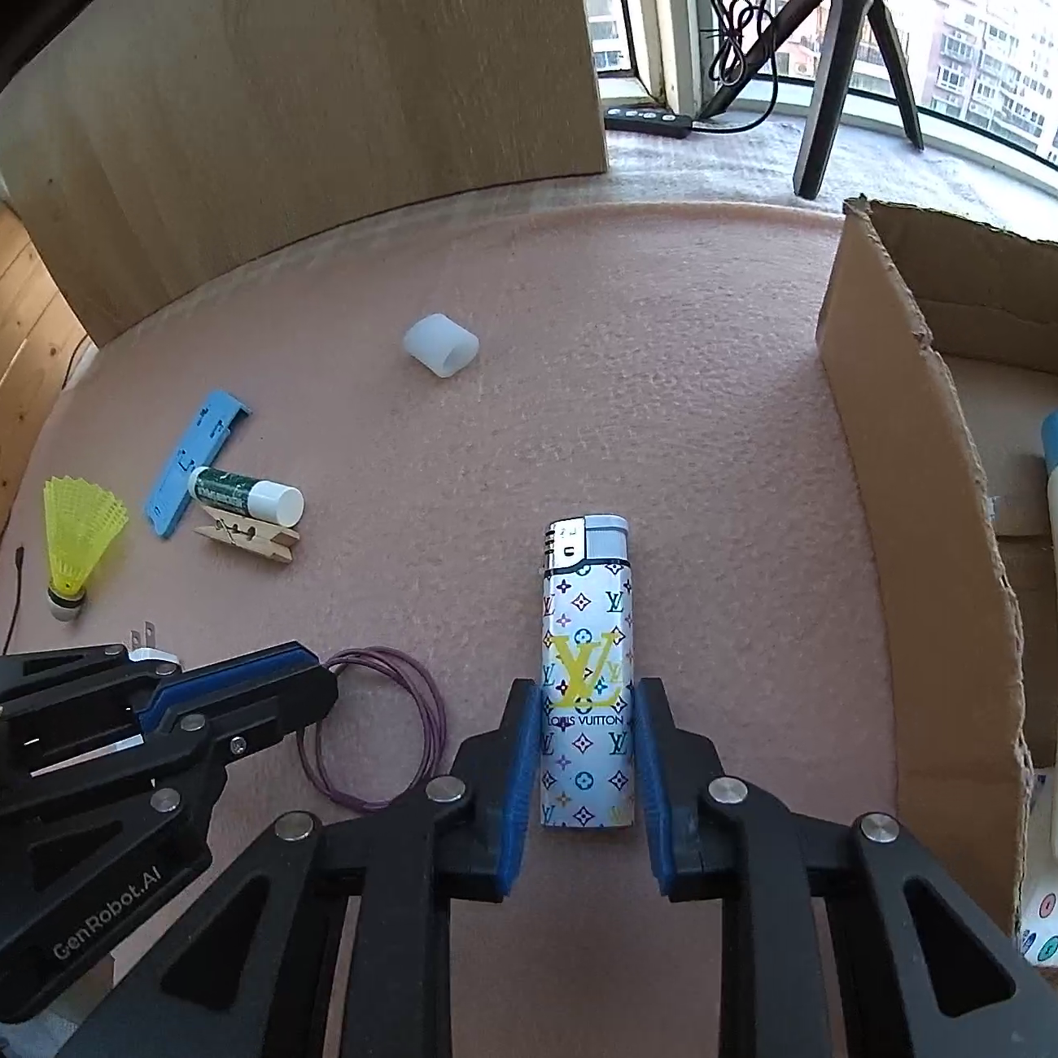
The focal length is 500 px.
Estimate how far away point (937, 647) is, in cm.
9.2
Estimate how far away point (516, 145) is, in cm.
21.1
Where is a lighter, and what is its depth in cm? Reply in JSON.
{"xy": [585, 676], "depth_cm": 11.8}
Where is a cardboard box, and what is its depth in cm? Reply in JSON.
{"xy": [901, 456], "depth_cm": 10.5}
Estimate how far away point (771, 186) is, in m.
0.206
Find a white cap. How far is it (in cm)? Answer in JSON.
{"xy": [441, 344], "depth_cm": 17.3}
